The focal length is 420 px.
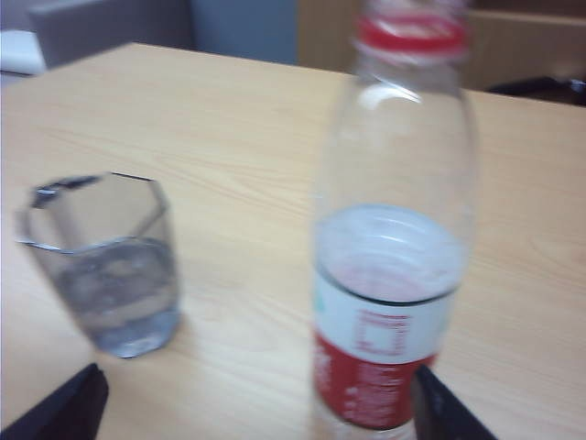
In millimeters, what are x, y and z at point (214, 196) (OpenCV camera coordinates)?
(-89, -23, 441)

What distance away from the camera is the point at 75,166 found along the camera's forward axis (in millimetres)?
492

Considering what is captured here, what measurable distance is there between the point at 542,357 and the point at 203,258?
26.8 centimetres

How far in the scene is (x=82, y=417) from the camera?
0.291 feet

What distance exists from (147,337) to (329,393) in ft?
0.43

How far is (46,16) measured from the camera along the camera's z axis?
4.401 ft

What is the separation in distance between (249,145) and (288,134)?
0.06 m

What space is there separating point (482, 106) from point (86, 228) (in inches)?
23.18

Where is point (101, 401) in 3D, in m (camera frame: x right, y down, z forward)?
(-0.046, 0.043, 0.098)

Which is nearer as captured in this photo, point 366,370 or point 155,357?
point 366,370

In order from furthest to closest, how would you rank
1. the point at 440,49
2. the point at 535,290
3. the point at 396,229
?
the point at 535,290 → the point at 396,229 → the point at 440,49

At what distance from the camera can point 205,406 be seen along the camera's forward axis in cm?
25.5

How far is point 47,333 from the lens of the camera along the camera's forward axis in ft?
0.98

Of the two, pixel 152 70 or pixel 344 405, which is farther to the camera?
pixel 152 70

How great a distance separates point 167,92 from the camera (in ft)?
2.27

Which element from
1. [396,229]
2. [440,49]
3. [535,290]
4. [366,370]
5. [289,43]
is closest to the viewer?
[440,49]

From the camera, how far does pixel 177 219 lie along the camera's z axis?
0.41m

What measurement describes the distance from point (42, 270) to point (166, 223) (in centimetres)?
6.9

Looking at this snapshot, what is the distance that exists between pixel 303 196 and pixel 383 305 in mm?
290

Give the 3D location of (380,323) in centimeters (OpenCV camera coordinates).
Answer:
(3.2, 4.1, 16.3)

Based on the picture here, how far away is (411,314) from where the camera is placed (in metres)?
0.16

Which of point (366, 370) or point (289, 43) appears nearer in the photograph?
point (366, 370)

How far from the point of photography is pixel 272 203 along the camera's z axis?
430 mm
